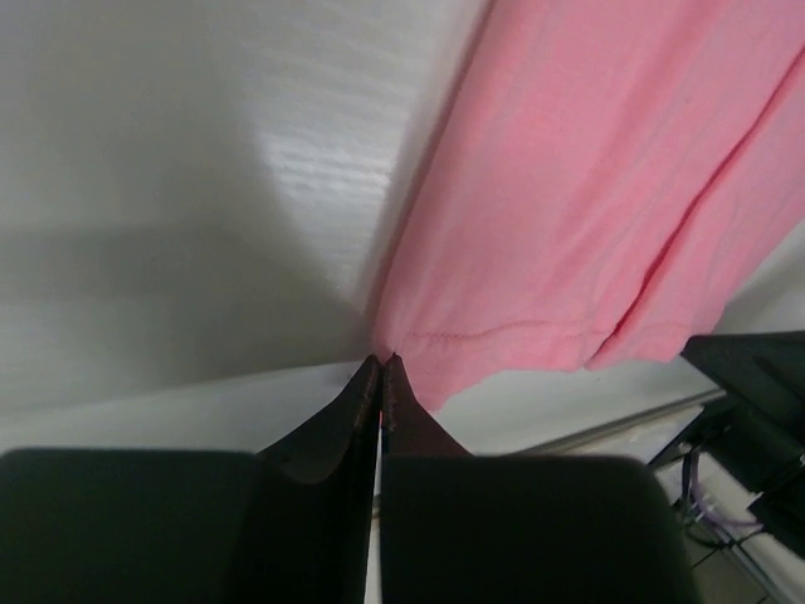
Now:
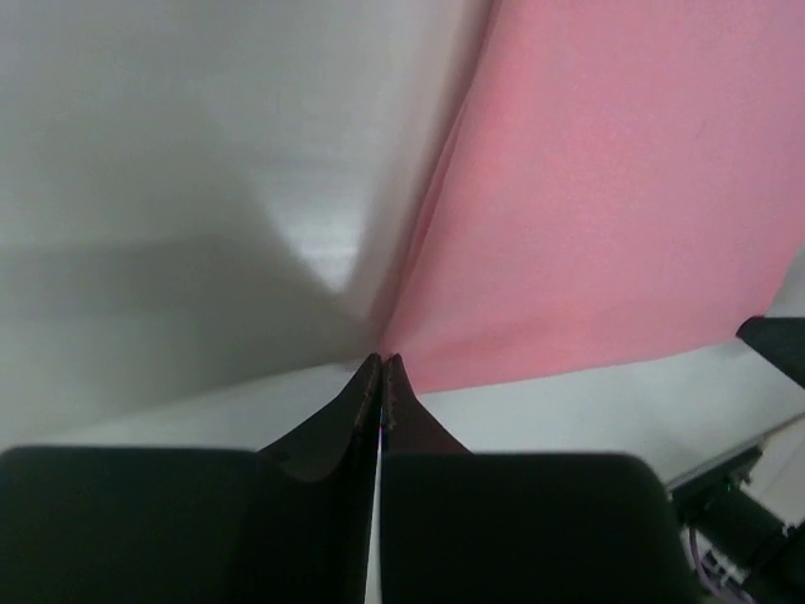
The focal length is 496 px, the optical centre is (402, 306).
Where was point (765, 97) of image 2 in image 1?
out of view
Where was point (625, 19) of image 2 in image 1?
out of view
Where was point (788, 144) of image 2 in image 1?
out of view
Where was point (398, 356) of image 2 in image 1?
on the gripper
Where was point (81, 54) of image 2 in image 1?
out of view
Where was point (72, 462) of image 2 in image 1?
on the gripper
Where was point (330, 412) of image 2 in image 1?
on the gripper
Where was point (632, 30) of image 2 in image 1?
out of view
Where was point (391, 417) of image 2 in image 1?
on the gripper
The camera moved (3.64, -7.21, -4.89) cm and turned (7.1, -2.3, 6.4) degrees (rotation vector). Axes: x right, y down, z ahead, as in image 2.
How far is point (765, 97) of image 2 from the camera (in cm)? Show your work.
In image 1: out of view, so can't triangulate
Estimated depth ≈ 18.6 cm
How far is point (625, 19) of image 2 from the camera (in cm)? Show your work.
In image 1: out of view, so can't triangulate
Estimated depth ≈ 13.5 cm
